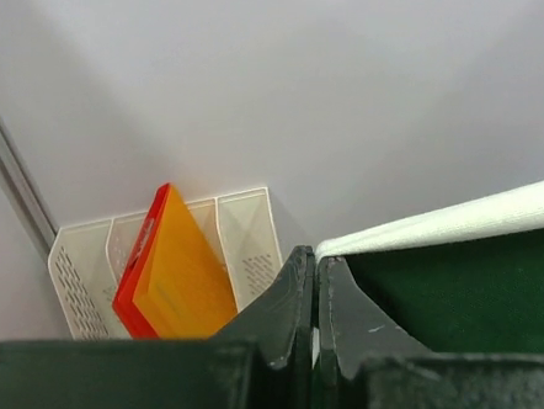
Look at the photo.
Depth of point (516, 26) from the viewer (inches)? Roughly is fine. 26
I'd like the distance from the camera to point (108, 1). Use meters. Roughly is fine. 0.60
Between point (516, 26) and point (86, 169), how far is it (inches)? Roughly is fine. 26
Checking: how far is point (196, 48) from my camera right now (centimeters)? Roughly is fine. 64
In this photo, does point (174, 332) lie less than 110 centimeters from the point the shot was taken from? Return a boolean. True
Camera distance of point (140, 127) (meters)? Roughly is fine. 0.69
